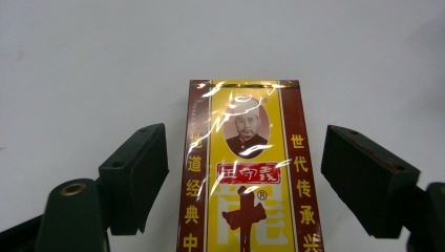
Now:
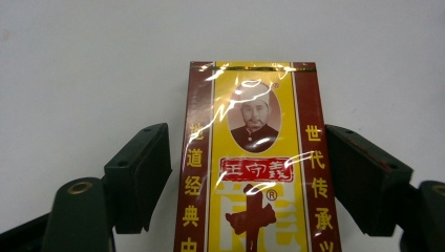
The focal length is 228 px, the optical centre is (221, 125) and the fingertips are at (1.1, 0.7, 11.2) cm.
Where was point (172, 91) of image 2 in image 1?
[172, 106]
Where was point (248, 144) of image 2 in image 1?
[241, 151]
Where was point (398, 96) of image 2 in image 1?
[374, 108]
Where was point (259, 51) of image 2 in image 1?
[252, 70]
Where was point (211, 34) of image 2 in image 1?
[208, 55]
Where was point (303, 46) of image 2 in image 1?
[290, 65]
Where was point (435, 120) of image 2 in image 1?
[406, 129]
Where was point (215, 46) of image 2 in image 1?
[212, 66]
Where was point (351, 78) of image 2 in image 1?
[331, 93]
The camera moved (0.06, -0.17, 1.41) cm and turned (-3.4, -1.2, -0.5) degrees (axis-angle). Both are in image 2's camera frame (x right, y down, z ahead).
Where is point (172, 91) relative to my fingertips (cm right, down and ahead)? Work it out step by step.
Same point in image 1: (172, 106)
Lens distortion: small
Without the rotation = (172, 106) rotated by (3.4, 1.2, 0.5) degrees = (177, 92)
Shift in x = 177 - 172 = 5 px, too small to triangulate
Depth by eye: about 13.0 cm
Right of the camera = (x - centre x) * depth / focal length = (172 - 221) * 13.0 / 228 = -2.8 cm
Down from the camera = (y - centre y) * depth / focal length = (91 - 125) * 13.0 / 228 = -1.9 cm
From the fingertips = (right, down, depth) - fingertips = (-2.8, -1.9, 13.0) - (1.1, 0.7, 11.2) = (-3.9, -2.6, 1.8) cm
Between the fingers? no
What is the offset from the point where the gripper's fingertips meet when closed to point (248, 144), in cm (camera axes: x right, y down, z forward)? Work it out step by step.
Same point in image 1: (241, 151)
Lens distortion: small
Without the rotation = (241, 151) rotated by (3.4, 1.2, 0.5) degrees = (246, 138)
Shift in y = 138 - 144 = -6 px, too small to triangulate
Depth by eye: about 9.3 cm
Right of the camera = (x - centre x) * depth / focal length = (248 - 221) * 9.3 / 228 = 1.1 cm
Down from the camera = (y - centre y) * depth / focal length = (144 - 125) * 9.3 / 228 = 0.8 cm
From the fingertips = (right, down, depth) - fingertips = (1.1, 0.8, 9.3) - (1.1, 0.7, 11.2) = (0.0, 0.1, -1.9) cm
Between the fingers? yes
